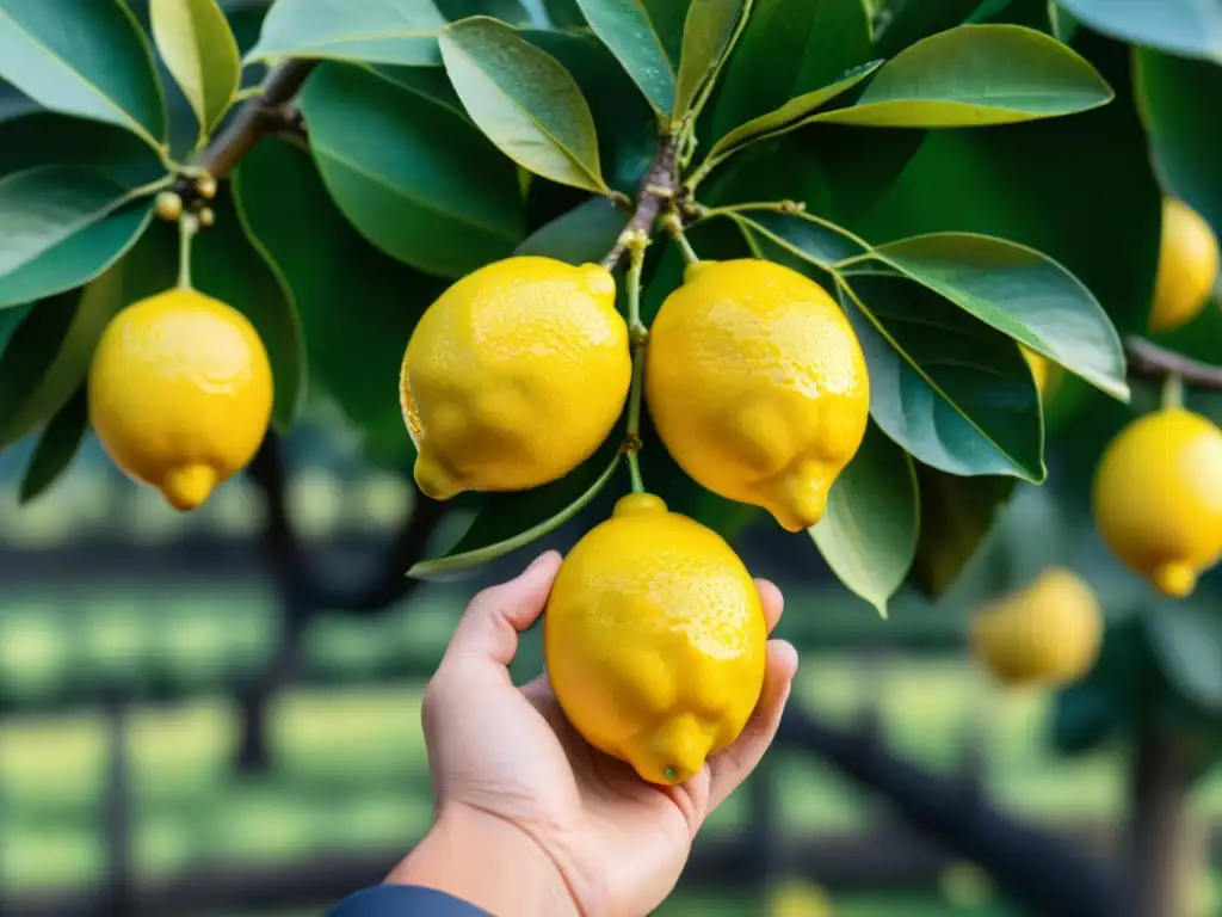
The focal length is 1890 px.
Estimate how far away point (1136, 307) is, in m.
0.74
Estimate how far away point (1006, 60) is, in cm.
62.0
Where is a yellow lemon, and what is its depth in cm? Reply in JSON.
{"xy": [654, 641], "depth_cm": 58.6}
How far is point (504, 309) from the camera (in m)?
0.58
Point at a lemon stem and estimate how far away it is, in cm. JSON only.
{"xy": [637, 361], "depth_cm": 62.3}
